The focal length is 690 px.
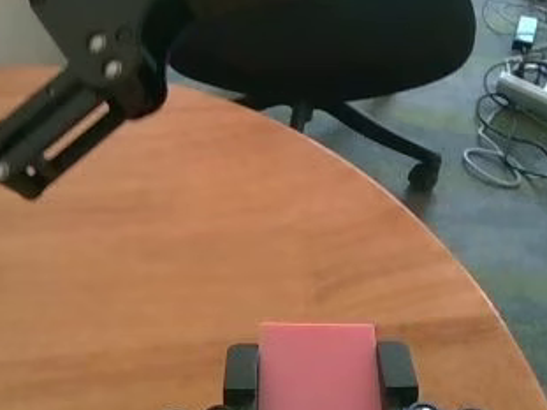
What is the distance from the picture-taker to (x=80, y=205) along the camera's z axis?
0.38 meters

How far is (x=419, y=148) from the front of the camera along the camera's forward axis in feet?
4.68

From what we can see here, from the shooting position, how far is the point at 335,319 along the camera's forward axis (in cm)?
32.7

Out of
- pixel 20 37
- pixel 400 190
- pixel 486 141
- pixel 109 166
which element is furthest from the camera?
pixel 486 141

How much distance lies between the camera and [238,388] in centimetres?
16.1

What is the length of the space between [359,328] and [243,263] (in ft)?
0.57

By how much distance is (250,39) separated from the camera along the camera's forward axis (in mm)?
1075

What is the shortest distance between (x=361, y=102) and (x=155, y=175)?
1291 mm

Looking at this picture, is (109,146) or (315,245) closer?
(315,245)

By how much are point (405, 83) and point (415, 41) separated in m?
0.07

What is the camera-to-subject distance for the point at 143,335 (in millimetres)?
321

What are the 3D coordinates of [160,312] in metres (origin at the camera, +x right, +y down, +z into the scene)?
(-0.053, 0.051, 0.330)

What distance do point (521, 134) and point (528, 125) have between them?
3.8cm

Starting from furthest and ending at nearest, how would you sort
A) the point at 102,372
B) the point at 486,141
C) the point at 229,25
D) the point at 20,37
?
the point at 486,141
the point at 229,25
the point at 20,37
the point at 102,372

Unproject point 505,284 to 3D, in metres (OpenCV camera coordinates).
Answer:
(0.425, 0.144, 1.264)

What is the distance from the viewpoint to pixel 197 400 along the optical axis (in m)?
0.30

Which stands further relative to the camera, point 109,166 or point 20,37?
point 20,37

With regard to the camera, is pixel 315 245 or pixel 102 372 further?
pixel 315 245

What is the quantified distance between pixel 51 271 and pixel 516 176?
4.212 feet

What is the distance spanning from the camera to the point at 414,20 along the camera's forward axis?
3.631 ft

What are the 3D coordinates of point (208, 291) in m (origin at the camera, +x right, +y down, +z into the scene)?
(-0.032, 0.042, 0.338)

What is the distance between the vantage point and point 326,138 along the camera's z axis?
1539 millimetres

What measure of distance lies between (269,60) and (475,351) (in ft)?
2.69
